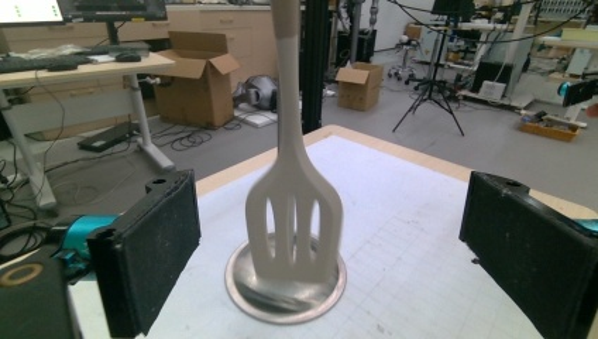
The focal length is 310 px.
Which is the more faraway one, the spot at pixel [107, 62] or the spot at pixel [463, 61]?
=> the spot at pixel [463, 61]
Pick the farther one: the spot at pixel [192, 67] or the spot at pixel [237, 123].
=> the spot at pixel [237, 123]
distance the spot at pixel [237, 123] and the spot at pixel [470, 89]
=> approximately 2.63 m
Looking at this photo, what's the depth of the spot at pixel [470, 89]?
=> approximately 3.39 m
